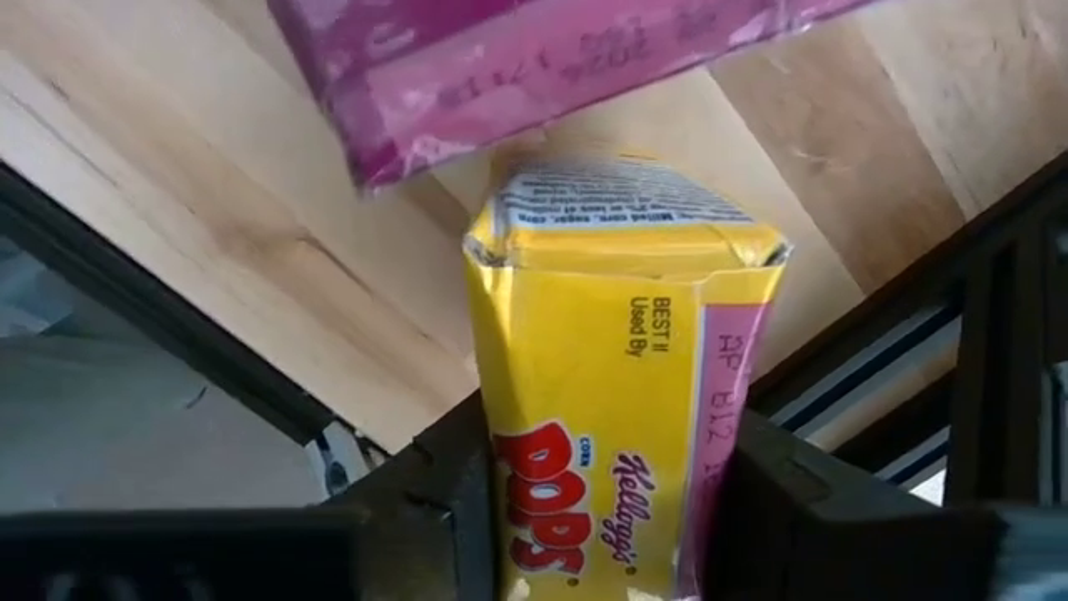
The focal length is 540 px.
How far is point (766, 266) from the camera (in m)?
0.065
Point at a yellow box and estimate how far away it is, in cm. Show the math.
Pixel: (624, 269)
Edge pixels: (481, 378), (748, 378)
Size in the image = 748 − 481 = 267 px
Actual size ≈ 3.5 cm
Distance = focal length × actual size ÷ size in the image = 540 × 3.5 ÷ 267 = 7.1 cm
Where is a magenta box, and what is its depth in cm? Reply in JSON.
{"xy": [436, 74], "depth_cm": 5.4}
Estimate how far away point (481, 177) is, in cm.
18.1
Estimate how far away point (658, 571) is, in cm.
8.0
